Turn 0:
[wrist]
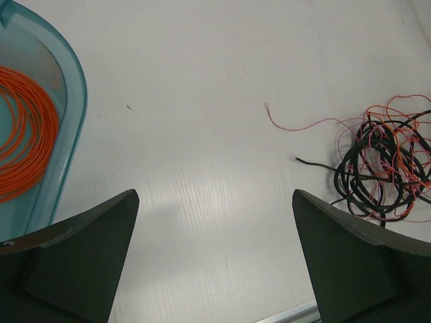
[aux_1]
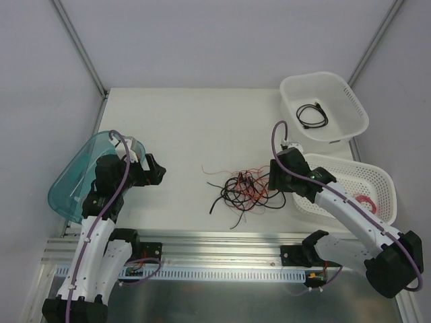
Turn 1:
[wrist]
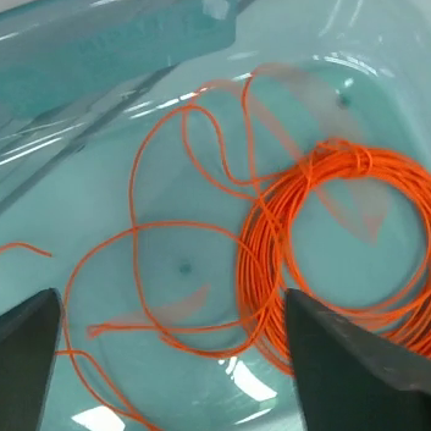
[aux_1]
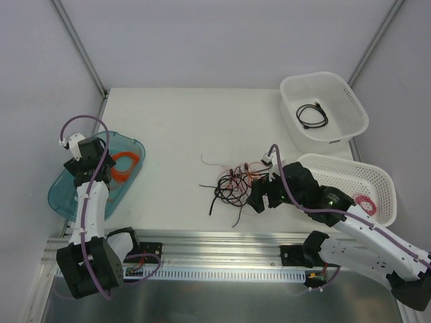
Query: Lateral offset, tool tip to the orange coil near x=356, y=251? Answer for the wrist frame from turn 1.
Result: right 10.4 centimetres
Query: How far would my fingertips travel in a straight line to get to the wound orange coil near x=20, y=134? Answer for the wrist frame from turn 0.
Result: 22.3 centimetres
